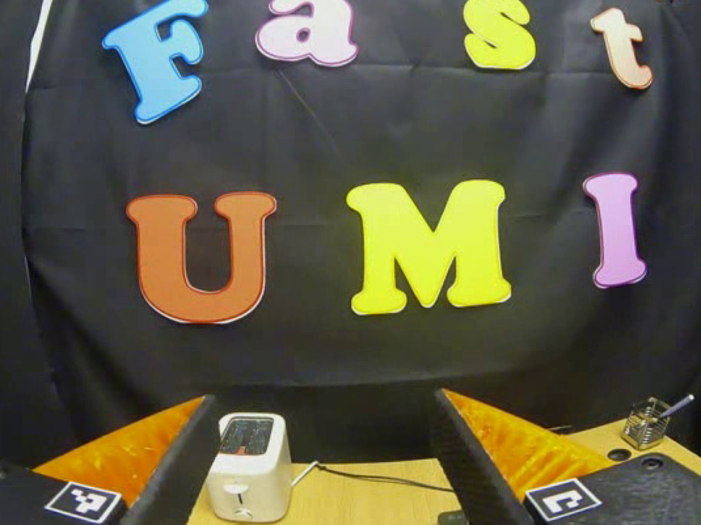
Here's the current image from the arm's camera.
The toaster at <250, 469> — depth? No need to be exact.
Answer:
Looks like 51cm.
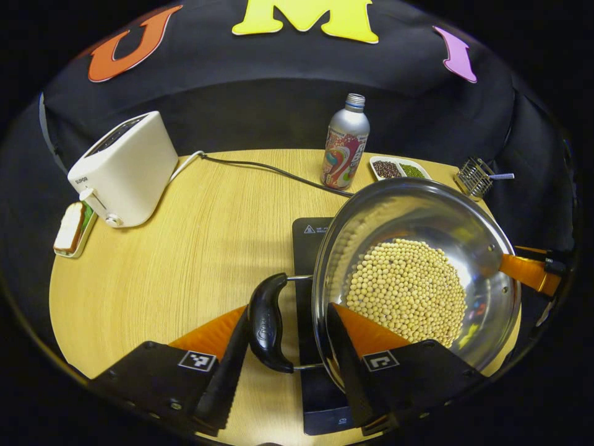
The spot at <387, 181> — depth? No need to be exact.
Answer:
Looks like 18cm.
